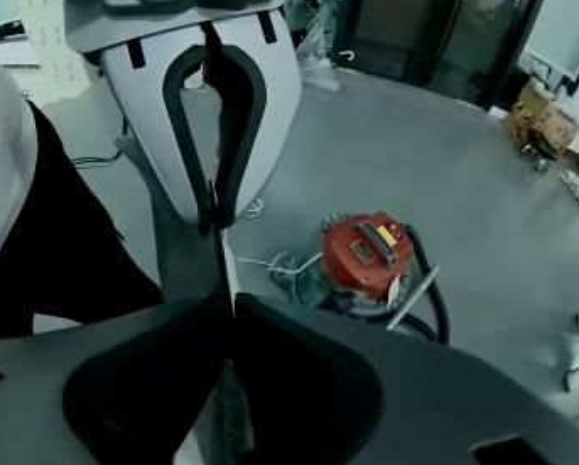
In this image, the depth of the surface at x=424, y=156 is roughly 1.69 m.
From the viewpoint of this photo, the surface at x=365, y=105 is 1.91 m away.
The estimated depth of the surface at x=426, y=247 from the camera is 1.31 m.
The camera's distance to the surface at x=294, y=136 comes out to 1.57 m.
From the lens, the surface at x=424, y=313 is about 1.13 m away.
The depth of the surface at x=416, y=293 is 1.08 m.
The surface at x=365, y=105 and the surface at x=372, y=146 are 0.51 m apart.
